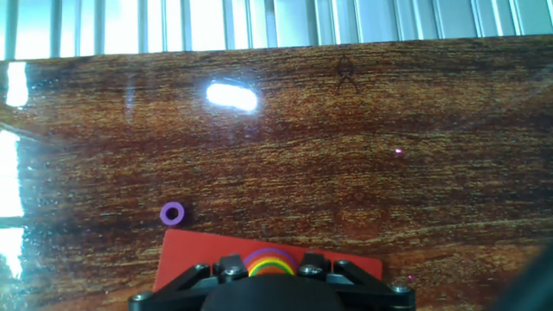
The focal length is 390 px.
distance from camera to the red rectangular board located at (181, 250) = 31 cm
